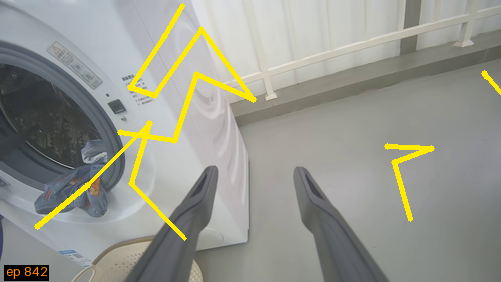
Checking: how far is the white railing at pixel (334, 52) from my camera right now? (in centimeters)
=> about 110.5cm
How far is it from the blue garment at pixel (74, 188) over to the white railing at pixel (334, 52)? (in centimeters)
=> about 130.8cm
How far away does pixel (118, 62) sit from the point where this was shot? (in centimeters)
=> about 27.6cm
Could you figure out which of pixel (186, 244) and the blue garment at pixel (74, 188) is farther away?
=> the blue garment at pixel (74, 188)
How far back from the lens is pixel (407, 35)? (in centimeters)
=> about 102.4cm
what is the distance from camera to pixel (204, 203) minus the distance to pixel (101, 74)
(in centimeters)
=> about -21.8cm
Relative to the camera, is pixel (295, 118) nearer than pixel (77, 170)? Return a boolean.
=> false
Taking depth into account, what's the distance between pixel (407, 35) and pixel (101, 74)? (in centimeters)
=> about 143.7cm
